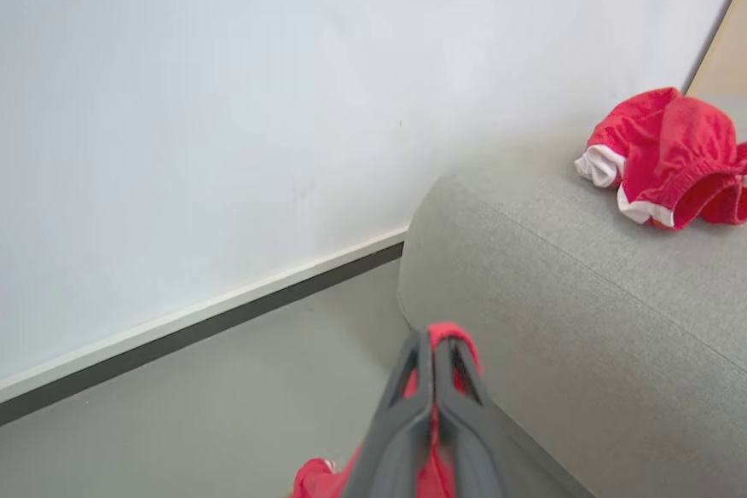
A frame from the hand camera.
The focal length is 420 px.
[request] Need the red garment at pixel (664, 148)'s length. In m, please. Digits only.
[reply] 0.180
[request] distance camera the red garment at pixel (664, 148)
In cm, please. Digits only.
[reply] 38.4
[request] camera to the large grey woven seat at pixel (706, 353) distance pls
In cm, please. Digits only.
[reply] 35.0
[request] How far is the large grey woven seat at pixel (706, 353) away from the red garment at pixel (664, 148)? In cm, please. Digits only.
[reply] 19.3
